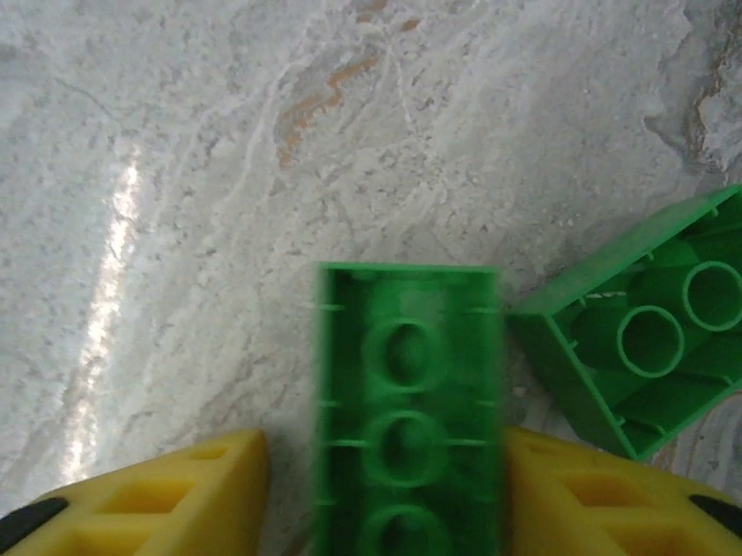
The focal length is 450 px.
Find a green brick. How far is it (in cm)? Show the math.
Position in the image: (410, 463)
Endpoints: (319, 409), (500, 412)
Apparent size = sqrt((500 - 319)^2 + (412 - 409)^2) = 181 px
Real size ≈ 3.1 cm
Distance from the camera = focal length * real size / apparent size = 450 * 3.1 / 181 = 7.7 cm
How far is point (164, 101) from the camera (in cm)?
9.9
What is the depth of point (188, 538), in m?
0.057
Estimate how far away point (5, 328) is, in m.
0.092
